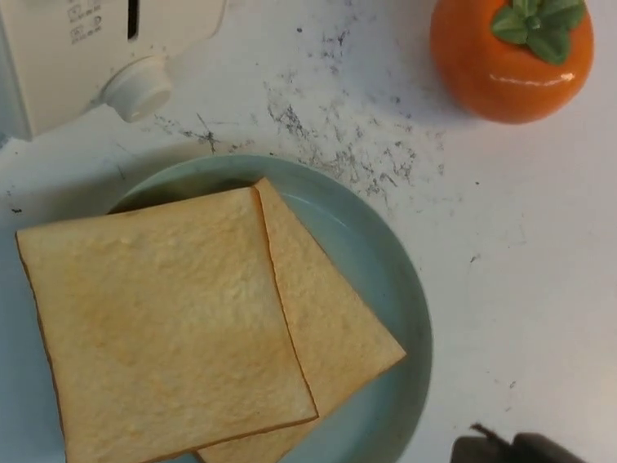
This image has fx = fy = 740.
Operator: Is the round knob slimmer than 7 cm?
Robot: Yes
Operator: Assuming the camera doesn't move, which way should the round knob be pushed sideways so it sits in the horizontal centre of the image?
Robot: right
